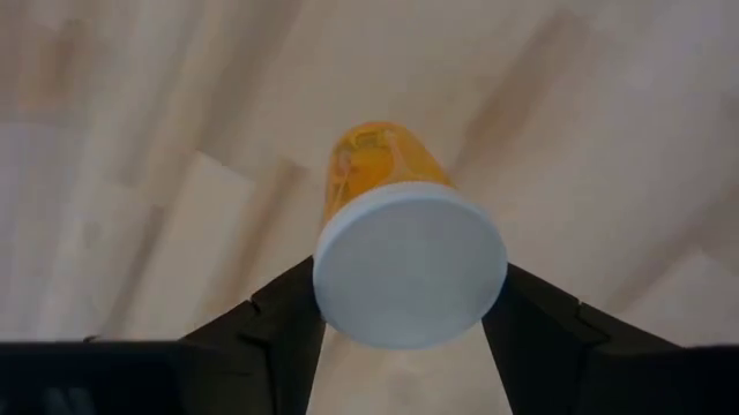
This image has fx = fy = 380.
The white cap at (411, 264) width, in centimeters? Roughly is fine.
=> Roughly 4 cm.
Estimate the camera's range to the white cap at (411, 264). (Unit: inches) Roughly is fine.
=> Roughly 3 in.
